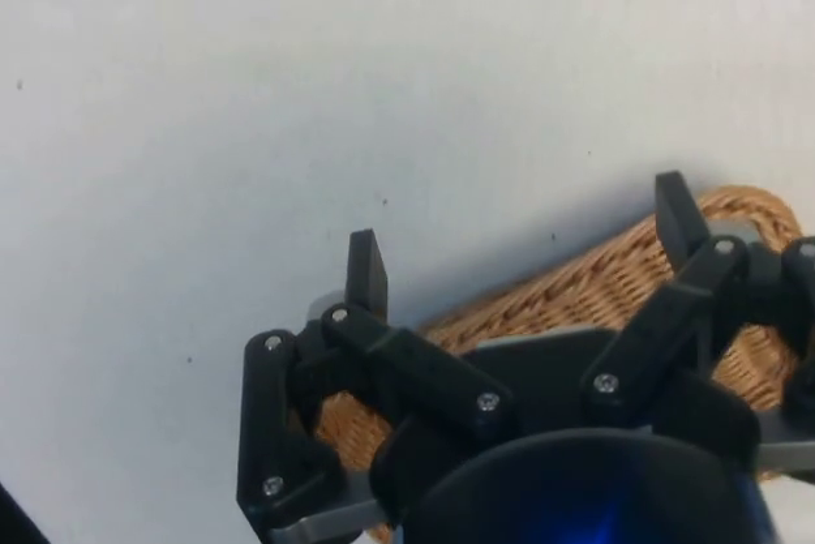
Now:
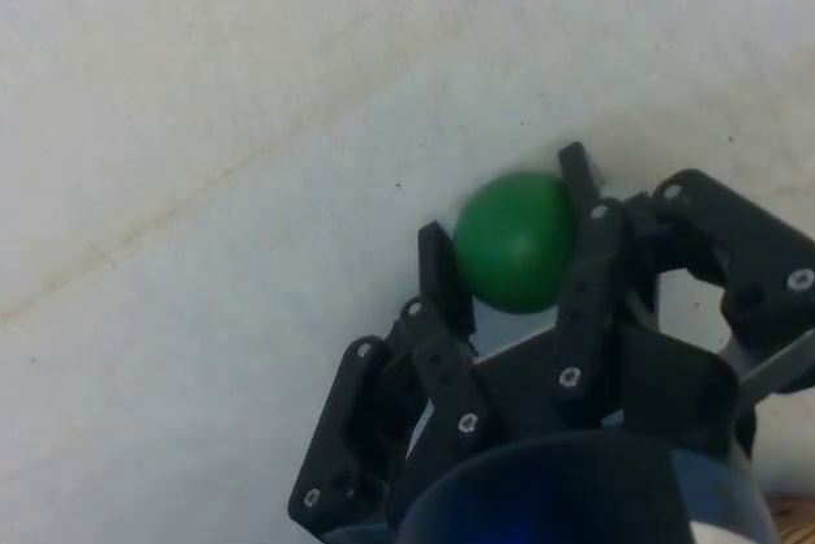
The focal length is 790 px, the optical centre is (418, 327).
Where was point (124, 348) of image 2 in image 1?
out of view
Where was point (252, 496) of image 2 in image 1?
[293, 94]
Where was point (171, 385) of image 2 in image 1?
out of view
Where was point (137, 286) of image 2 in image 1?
out of view
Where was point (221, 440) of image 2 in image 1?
[292, 28]
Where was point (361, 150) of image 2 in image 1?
out of view
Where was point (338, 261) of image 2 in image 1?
out of view
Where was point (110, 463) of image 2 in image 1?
[175, 20]
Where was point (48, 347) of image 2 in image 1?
out of view
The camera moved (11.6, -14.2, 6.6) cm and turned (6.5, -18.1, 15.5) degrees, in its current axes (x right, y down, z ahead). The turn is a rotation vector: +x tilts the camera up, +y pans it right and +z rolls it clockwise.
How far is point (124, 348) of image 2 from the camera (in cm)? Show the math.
Match in image 1: out of view, so can't triangulate
Estimated depth ≈ 31.5 cm
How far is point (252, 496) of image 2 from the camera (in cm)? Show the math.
Match in image 1: (293, 94)
Lens distortion: small
With the camera's turn undone = (293, 94) rotated by (-6.5, 18.1, -15.5) degrees = (498, 197)
Parallax in y = 197 - 496 = -299 px
Pixels from centre = 197 - 327 = -130 px
Depth = (focal length × move down - pixels from centre × move ahead) / parallax = (790 × (-14.2) - (-130) × 6.6) / (-299) = (-11218 - (-858)) / (-299) = -10360 / (-299) = 34.6 cm
